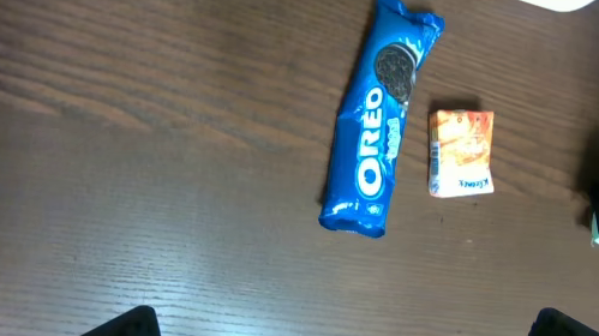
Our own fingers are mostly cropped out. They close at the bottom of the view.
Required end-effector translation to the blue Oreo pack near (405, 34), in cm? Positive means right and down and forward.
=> (+4.9, -4.9, +26.2)
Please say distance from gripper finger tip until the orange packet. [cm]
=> 27.1
